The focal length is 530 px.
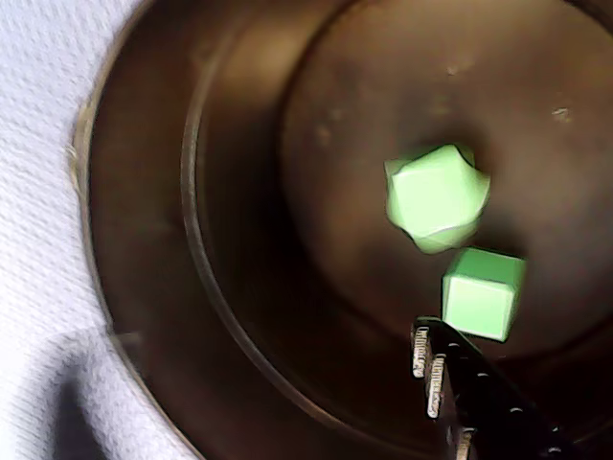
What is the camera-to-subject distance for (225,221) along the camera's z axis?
0.195 meters

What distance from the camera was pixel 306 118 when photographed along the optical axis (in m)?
0.192

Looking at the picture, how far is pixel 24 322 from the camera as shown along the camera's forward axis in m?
0.244

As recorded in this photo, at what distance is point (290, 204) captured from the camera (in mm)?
207

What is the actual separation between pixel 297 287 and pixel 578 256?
0.110 m

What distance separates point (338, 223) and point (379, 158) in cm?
3.2

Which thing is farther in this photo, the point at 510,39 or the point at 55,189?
the point at 55,189

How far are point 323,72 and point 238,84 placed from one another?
0.031 m

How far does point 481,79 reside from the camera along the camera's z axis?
16.5cm

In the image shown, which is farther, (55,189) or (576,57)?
(55,189)

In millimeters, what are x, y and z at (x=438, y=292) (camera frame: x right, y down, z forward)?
(37, 26, 203)

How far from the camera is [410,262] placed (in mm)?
204

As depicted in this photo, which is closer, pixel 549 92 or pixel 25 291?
pixel 549 92

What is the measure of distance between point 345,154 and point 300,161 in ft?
0.059

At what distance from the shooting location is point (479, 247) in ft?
0.606

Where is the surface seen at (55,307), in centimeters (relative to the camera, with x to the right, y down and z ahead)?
(-16.1, 4.4, 24.7)

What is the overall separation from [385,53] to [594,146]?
7.9 centimetres

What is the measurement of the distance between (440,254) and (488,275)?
0.031m

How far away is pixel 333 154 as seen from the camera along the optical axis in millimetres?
196

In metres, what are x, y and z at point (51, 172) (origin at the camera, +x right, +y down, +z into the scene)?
(-0.154, -0.028, 0.234)

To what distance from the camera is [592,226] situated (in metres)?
0.166
